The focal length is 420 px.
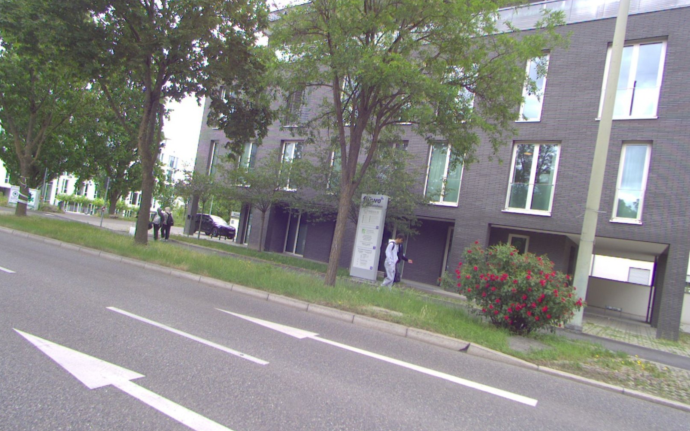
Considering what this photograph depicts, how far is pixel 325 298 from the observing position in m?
8.56

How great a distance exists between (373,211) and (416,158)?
4976 mm

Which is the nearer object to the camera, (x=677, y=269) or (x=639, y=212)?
(x=677, y=269)

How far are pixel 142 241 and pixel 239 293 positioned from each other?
7.09 m

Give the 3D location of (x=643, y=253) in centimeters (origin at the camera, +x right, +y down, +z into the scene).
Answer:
(1312, 161, 1906)

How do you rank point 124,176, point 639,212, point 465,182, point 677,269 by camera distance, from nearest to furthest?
1. point 677,269
2. point 639,212
3. point 465,182
4. point 124,176

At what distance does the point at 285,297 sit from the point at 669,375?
6.87 m

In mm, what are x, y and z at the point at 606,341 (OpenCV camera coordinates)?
(6187, 2876, 10157)

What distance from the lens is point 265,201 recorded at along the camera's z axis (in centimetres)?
1850

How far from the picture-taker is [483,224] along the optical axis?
17.1 metres

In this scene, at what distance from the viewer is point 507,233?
1796 centimetres

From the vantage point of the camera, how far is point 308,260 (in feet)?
62.9

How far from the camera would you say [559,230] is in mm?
15610

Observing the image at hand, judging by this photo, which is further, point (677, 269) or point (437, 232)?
point (437, 232)

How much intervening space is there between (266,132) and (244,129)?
87 centimetres

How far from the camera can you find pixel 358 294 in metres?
9.44

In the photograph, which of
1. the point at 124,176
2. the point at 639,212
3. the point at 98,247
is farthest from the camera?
the point at 124,176

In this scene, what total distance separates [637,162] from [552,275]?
9.97 metres

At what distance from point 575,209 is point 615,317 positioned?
6617 mm

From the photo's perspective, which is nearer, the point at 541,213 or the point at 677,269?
the point at 677,269

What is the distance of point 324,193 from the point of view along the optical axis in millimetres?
18020

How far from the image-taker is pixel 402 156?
16162mm

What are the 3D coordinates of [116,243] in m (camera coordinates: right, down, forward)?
(-7.08, 0.84, 12.82)
